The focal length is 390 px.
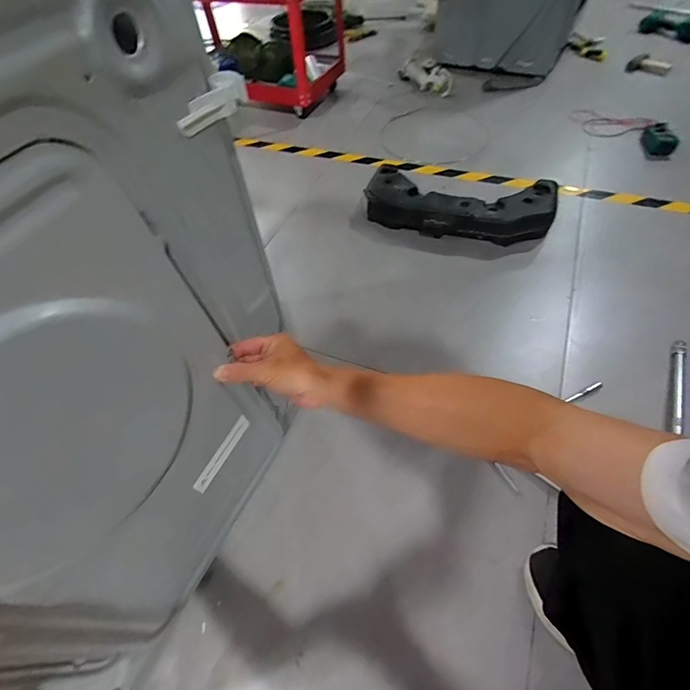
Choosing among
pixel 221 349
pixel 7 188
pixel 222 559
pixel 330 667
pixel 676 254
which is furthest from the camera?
pixel 676 254

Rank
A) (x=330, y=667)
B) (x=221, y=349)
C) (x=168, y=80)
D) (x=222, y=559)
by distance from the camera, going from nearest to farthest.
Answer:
(x=168, y=80) → (x=221, y=349) → (x=330, y=667) → (x=222, y=559)

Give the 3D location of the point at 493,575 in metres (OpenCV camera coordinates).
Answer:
(0.227, 0.352, 0.602)

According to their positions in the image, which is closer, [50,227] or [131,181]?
[50,227]

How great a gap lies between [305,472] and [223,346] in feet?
1.163

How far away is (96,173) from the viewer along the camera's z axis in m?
0.254

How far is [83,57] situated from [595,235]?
48.37 inches

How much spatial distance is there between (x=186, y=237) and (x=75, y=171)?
104mm

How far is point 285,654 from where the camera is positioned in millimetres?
576

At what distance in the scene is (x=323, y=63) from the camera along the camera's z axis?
1630 millimetres

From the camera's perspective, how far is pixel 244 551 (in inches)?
25.27

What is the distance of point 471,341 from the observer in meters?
0.873

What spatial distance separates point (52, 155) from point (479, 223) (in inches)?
37.39

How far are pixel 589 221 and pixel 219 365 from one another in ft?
3.653

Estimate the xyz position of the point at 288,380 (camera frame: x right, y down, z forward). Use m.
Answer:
(-0.059, 0.037, 0.412)

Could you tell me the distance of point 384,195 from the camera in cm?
108.4

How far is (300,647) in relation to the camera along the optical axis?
0.580 m

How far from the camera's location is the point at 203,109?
306mm

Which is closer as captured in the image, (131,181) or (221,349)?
(131,181)

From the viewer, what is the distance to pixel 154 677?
56.9 cm

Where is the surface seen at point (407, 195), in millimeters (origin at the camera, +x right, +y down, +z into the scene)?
(169, -402, 1063)

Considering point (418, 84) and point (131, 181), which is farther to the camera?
point (418, 84)

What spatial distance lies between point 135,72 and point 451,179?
1126 millimetres
